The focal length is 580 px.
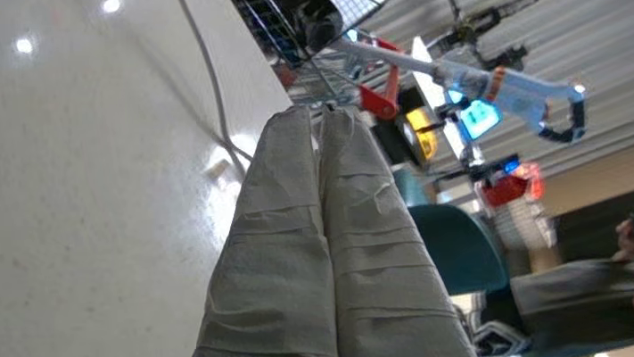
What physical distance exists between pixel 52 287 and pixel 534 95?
4.031 feet

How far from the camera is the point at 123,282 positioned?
1.245 ft

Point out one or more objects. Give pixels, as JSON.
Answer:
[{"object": "white cable", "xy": [183, 5]}]

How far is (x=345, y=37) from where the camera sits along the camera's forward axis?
1.292 meters

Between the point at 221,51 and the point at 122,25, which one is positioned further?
the point at 221,51

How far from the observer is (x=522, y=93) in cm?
134.7

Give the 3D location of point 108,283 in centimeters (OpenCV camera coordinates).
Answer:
(-13.7, 6.9, 36.6)

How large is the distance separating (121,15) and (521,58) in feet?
13.244

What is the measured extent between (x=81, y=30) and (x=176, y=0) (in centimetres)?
18.5

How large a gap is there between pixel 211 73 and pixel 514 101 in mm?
934

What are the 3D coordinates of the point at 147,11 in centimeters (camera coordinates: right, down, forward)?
(-16.7, -16.4, 54.3)

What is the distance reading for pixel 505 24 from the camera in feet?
13.472

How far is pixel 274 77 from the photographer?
79.3cm

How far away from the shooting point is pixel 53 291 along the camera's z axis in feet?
1.057

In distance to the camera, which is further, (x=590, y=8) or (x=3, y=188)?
(x=590, y=8)

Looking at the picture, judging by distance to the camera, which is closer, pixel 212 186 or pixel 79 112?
pixel 79 112

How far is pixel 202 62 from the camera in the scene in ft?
2.008

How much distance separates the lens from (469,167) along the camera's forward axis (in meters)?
2.697
